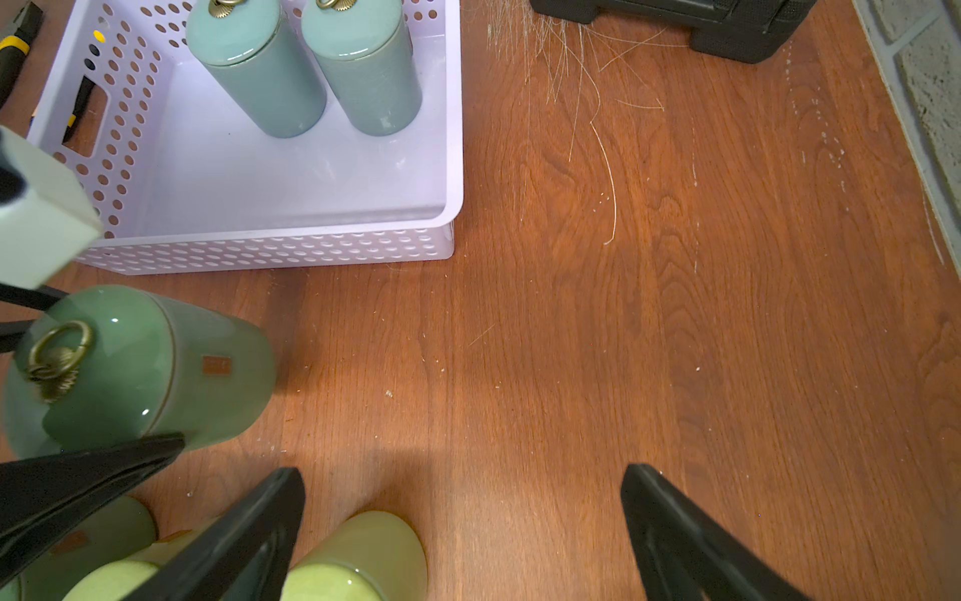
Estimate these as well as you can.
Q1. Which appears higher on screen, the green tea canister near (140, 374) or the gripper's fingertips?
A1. the green tea canister near (140, 374)

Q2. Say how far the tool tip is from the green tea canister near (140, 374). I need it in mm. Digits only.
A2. 158

